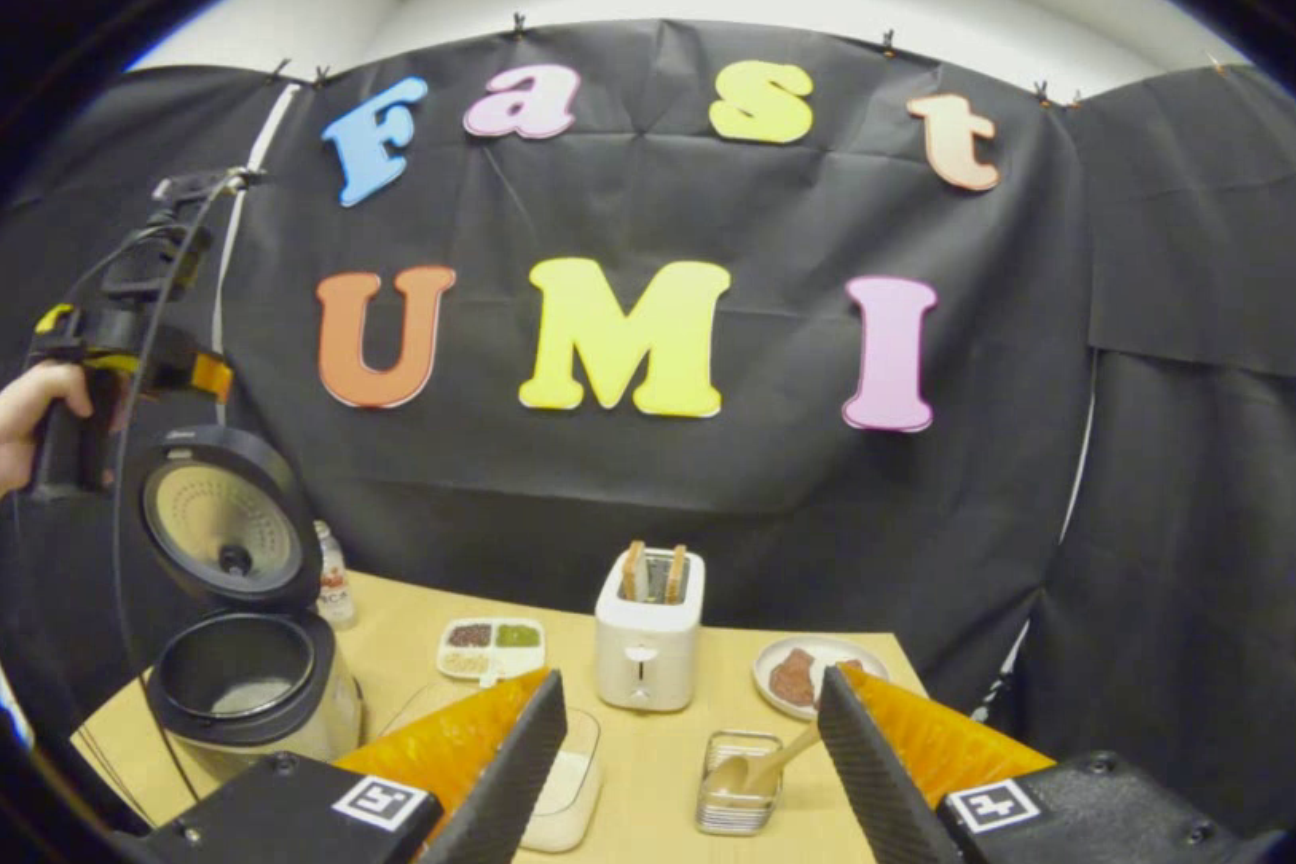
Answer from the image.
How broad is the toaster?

117 mm

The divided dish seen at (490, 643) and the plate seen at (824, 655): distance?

514 mm

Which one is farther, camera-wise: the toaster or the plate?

the plate

